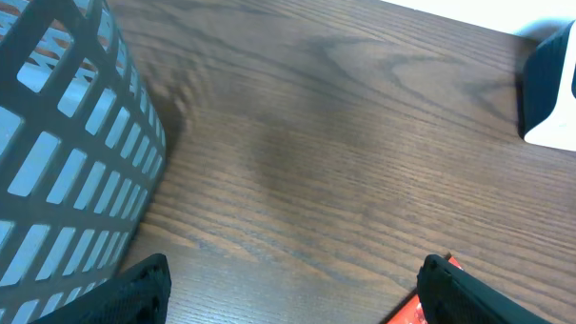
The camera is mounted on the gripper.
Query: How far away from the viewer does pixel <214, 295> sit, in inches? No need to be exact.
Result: About 11 inches from the camera.
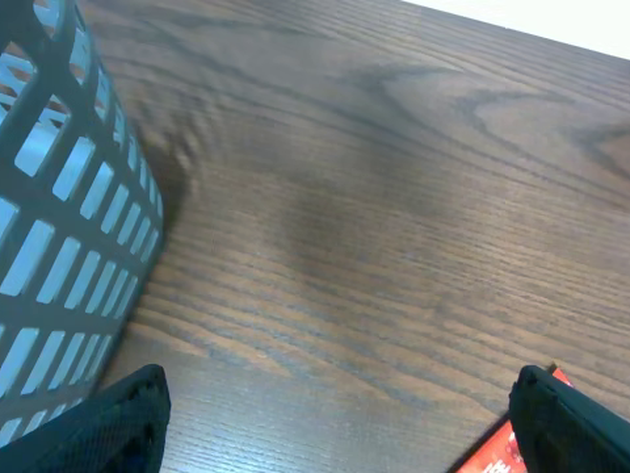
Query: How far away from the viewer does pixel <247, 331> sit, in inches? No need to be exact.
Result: About 12 inches from the camera.
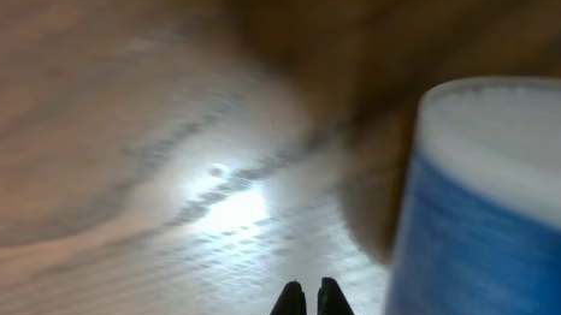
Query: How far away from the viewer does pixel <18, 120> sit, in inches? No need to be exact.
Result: About 5 inches from the camera.
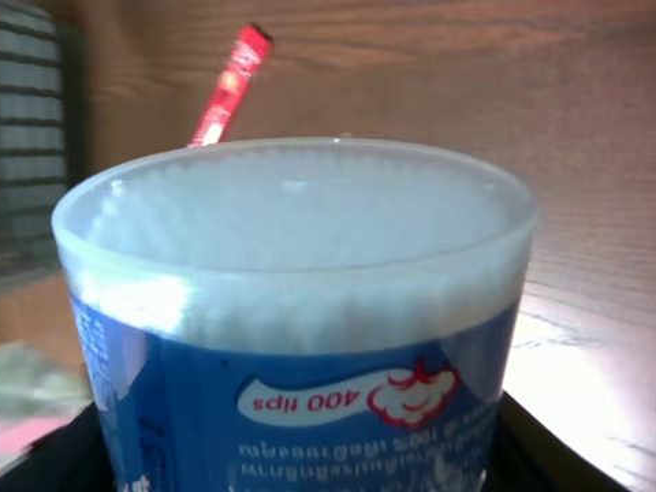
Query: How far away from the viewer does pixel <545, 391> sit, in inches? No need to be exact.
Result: About 12 inches from the camera.
